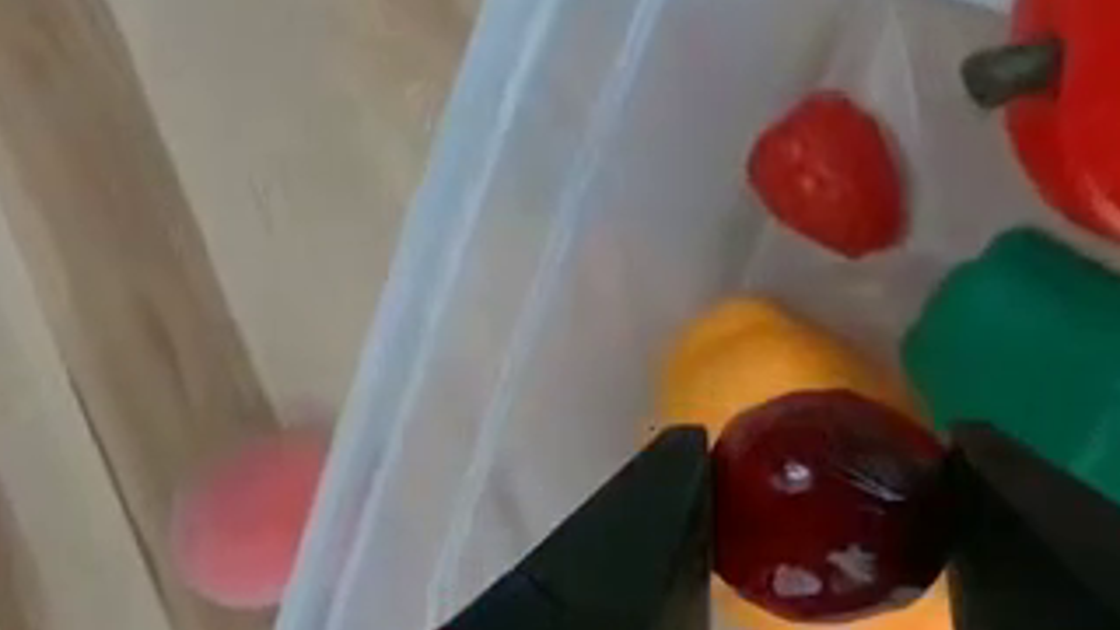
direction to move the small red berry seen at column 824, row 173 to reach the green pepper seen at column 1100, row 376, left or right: right
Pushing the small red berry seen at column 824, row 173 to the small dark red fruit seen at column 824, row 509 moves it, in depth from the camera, closer
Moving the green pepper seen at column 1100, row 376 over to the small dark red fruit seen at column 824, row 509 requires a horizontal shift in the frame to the left.
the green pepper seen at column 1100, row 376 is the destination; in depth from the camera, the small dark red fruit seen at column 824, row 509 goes farther
